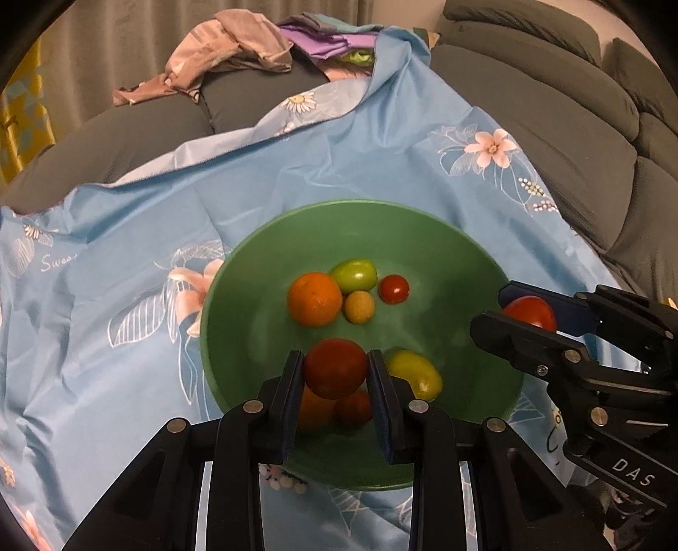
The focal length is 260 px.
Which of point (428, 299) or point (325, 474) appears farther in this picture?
point (428, 299)

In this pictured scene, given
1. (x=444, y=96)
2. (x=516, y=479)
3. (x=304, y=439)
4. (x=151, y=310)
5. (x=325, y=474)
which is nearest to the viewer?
(x=516, y=479)

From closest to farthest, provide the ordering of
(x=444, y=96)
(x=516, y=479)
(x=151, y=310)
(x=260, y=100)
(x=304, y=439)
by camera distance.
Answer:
(x=516, y=479) → (x=304, y=439) → (x=151, y=310) → (x=260, y=100) → (x=444, y=96)

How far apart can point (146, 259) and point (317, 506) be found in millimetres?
324

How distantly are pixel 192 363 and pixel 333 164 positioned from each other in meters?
0.356

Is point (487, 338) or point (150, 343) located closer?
point (487, 338)

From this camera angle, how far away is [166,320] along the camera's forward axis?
20.1 cm

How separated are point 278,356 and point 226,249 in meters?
0.140

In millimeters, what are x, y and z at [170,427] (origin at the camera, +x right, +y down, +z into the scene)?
(-52, 43, 61)

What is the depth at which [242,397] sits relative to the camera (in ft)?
0.445

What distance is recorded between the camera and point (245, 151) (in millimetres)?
409

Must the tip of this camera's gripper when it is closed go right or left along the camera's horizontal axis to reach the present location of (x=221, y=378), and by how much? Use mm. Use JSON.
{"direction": "left", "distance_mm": 62}

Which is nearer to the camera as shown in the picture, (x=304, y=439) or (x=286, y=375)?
(x=286, y=375)

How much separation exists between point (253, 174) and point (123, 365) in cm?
33.0

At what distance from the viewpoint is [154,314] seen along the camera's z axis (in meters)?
0.196

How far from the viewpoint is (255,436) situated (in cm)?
6.8

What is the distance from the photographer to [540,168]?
0.392 metres

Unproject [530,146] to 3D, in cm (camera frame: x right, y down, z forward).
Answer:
(42.5, -31.8, 39.2)

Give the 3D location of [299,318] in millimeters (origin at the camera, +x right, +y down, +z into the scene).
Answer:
(-30, 22, 201)

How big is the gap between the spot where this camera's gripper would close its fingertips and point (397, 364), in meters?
0.060

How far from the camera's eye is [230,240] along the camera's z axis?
0.905 feet

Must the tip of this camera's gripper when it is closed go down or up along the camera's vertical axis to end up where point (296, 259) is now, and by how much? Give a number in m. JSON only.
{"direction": "up", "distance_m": 0.061}

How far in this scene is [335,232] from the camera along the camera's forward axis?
0.222m

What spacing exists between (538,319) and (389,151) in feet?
1.565

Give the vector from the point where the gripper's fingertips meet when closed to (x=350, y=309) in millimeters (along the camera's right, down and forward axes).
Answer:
(10, -19, 84)

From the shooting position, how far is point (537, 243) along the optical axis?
297 millimetres

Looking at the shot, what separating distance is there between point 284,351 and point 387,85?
55.2 cm
